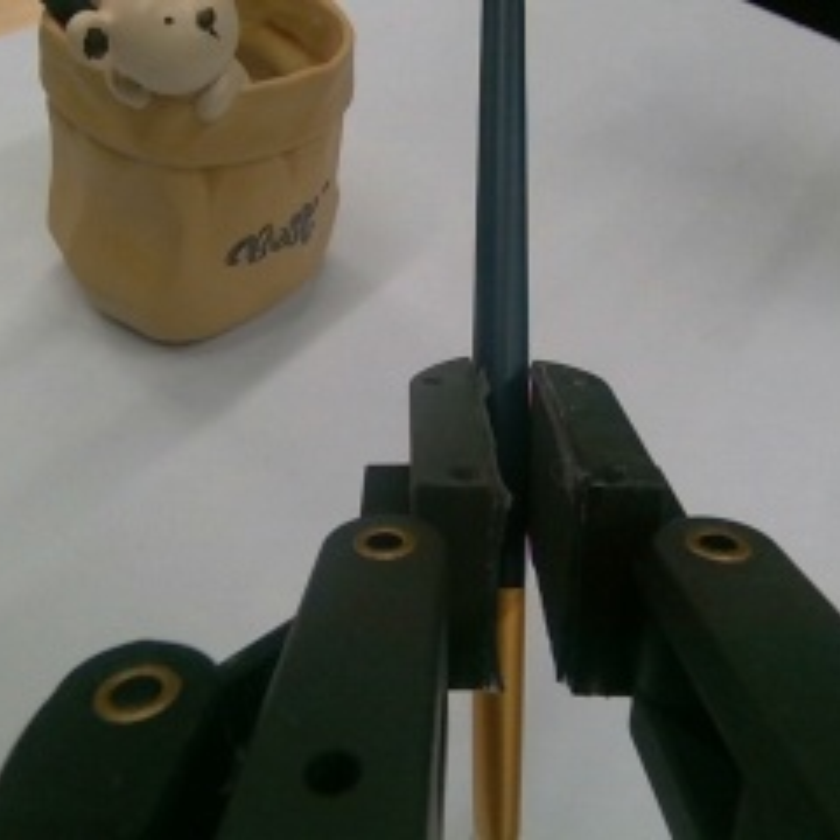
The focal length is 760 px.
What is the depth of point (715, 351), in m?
0.27
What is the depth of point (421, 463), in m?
0.08
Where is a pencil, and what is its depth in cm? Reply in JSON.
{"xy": [498, 194], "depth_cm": 10.8}
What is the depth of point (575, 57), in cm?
39.1
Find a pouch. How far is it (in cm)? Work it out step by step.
Position in the image: (194, 194)
Edge pixels: (50, 182), (337, 163)
Apparent size = sqrt((337 - 50)^2 + (182 - 163)^2) = 288 px
Real size: about 7.7 cm
Depth = focal length * real size / apparent size = 760 * 7.7 / 288 = 20.3 cm
